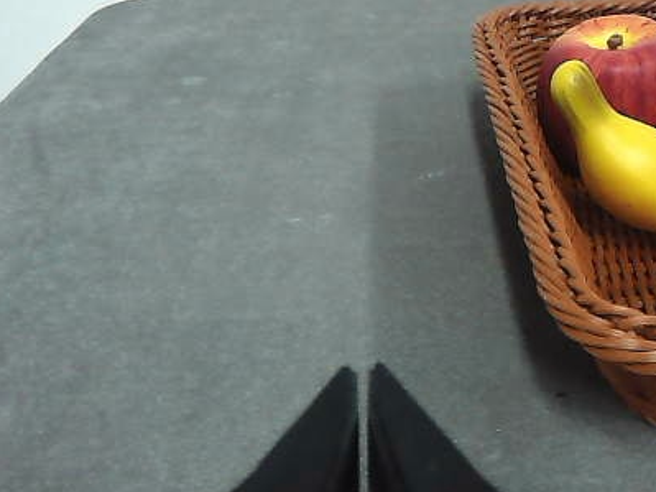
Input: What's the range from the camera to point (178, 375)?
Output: ~29.4 centimetres
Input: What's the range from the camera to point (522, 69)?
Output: ~39.8 centimetres
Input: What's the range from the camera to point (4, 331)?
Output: ~32.4 centimetres
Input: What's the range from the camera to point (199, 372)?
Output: ~29.4 centimetres
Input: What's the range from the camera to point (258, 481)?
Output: ~8.8 centimetres
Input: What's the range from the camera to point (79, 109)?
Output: ~50.6 centimetres
